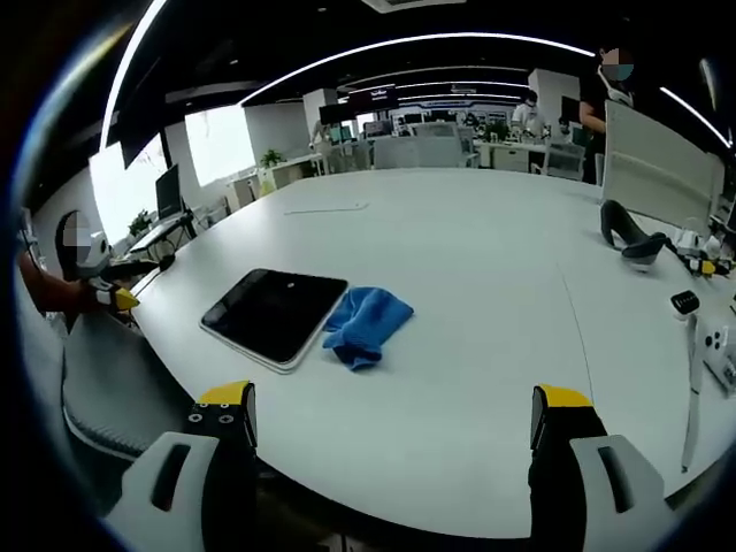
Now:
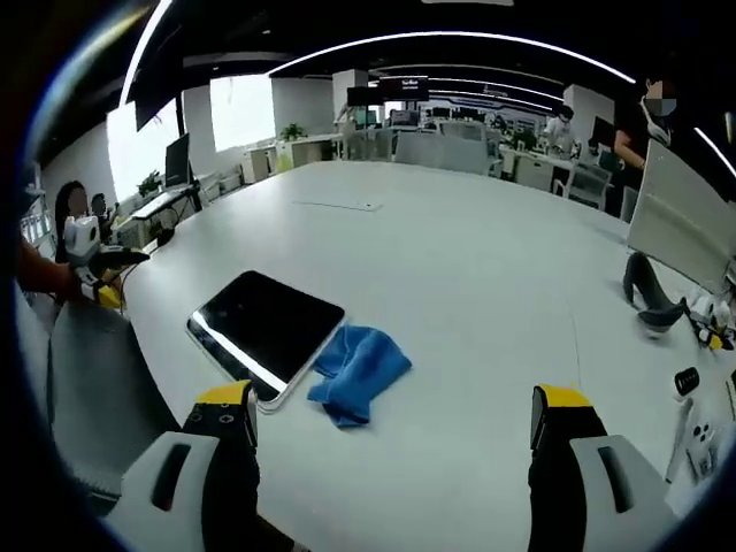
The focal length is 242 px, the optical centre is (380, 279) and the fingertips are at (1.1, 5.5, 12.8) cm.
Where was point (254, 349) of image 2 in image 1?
[266, 327]
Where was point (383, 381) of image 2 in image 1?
[390, 325]
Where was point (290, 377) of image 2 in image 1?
[303, 341]
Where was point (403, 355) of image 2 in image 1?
[405, 305]
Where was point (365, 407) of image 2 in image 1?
[376, 346]
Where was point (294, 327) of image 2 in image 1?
[302, 304]
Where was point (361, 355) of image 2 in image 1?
[368, 304]
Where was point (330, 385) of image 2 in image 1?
[342, 330]
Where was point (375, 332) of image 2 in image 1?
[377, 290]
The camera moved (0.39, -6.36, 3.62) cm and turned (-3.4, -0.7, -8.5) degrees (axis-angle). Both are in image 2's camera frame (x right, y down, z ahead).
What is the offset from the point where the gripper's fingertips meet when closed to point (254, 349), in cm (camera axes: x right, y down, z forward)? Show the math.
In image 1: (266, 327)
Lens distortion: too large to triangulate
Depth by eye ≈ 25.6 cm
Right of the camera ≈ -15.2 cm
Down from the camera ≈ 8.3 cm
From the fingertips = (right, down, depth) - fingertips = (-15.2, 8.3, 25.6) - (1.1, 5.5, 12.8) = (-16.3, 2.8, 12.8) cm
Between the fingers? no
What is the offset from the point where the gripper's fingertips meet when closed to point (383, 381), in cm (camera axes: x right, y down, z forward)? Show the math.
In image 1: (390, 325)
Lens distortion: too large to triangulate
Depth by eye ≈ 22.9 cm
Right of the camera ≈ 0.3 cm
Down from the camera ≈ 10.2 cm
From the fingertips = (right, down, depth) - fingertips = (0.3, 10.2, 22.9) - (1.1, 5.5, 12.8) = (-0.8, 4.7, 10.1) cm
Between the fingers? no
